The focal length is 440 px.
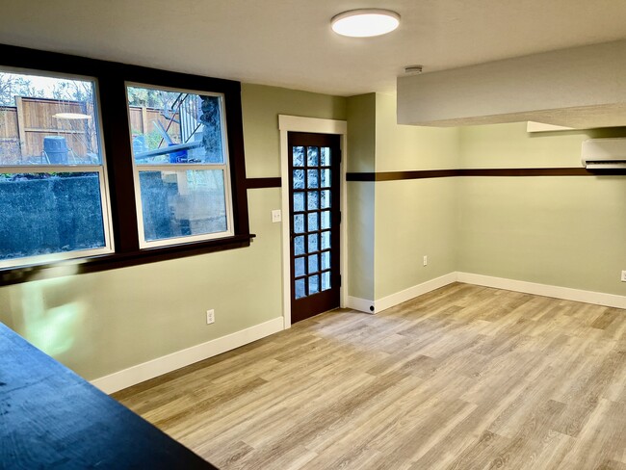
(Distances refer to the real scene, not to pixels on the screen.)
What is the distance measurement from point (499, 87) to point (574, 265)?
283 centimetres

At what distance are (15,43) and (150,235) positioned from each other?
1.43m

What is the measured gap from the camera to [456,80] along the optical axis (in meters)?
3.31

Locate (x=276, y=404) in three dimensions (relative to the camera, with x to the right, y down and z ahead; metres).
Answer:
(-0.24, 1.12, 2.96)

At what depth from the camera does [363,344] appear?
3.95 meters

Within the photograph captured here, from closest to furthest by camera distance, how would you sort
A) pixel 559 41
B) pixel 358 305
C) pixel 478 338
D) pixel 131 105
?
1. pixel 559 41
2. pixel 131 105
3. pixel 478 338
4. pixel 358 305

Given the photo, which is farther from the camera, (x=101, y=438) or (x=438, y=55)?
(x=438, y=55)

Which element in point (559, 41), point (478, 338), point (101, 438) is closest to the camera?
point (101, 438)

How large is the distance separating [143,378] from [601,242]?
4.70 metres

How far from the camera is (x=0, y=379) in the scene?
3.43 feet

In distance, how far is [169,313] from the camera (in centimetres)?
341

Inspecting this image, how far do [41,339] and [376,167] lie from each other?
322 centimetres

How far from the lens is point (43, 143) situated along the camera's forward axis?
109 inches

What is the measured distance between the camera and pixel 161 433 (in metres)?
0.81

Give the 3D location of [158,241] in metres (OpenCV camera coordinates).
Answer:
(-1.17, 0.05, 3.35)

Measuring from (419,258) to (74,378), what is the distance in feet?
15.2

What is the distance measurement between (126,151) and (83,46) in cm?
72

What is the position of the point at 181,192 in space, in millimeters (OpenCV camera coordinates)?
(-1033, -337, 3492)

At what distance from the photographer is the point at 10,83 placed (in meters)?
2.64

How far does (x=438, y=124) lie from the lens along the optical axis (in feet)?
12.5

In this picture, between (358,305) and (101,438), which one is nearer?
(101,438)

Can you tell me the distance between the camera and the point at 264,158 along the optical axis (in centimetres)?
398

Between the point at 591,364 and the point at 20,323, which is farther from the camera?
the point at 591,364
